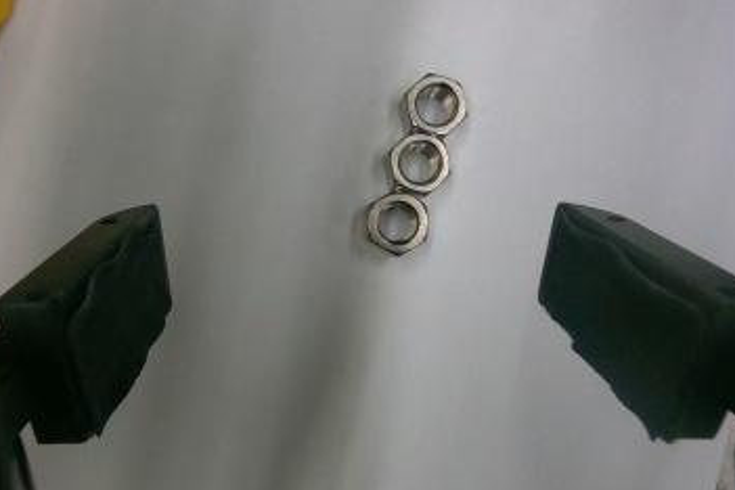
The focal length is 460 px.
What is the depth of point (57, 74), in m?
0.168
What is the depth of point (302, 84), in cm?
17.1
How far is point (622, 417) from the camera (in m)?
0.175
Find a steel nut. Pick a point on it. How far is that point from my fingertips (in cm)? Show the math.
Where the fingertips would meet: pixel (363, 253), depth ≈ 11.2 cm
Steel nut: pixel (438, 88), depth ≈ 16.4 cm
Forward = object depth − fingertip depth = 16.4 − 11.2 = 5.2 cm
Right of the fingertips ≈ 3.2 cm
Down from the fingertips ≈ -5.8 cm
Total distance = √(forward² + right² + down²) = √(5.2² + 3.2² + (-5.8)²) = 8.4 cm
